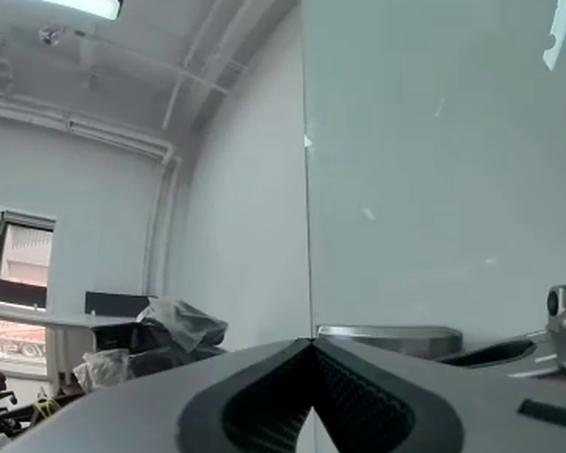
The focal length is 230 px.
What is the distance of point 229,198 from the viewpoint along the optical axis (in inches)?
75.42

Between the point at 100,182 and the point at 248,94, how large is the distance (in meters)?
2.14

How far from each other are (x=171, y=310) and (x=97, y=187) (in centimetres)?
243.7

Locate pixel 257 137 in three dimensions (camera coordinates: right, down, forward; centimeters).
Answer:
(-20.0, -66.5, 170.5)

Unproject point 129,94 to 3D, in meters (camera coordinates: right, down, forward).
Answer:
(-2.176, -1.819, 2.777)

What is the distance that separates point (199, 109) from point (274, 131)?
6.882 ft

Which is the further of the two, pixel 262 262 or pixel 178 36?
pixel 178 36

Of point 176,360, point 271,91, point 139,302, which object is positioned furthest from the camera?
point 139,302

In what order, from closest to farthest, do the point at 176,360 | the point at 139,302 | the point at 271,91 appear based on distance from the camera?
the point at 176,360
the point at 271,91
the point at 139,302

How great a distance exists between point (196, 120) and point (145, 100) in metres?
0.80

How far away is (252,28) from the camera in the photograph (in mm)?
2044

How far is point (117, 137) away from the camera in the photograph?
2.59 meters

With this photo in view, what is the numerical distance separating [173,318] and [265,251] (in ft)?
1.97

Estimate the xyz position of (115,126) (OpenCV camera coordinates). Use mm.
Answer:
(-2083, -1207, 2502)

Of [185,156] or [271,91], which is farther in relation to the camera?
[185,156]

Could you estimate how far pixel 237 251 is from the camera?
1630 millimetres

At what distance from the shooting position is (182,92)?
112.52 inches

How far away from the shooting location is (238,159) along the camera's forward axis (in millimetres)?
1916

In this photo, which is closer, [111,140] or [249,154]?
[249,154]

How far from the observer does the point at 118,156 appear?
2.77 meters

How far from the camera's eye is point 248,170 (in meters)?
1.73

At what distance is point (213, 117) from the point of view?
305.1cm

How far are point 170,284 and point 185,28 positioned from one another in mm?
2976
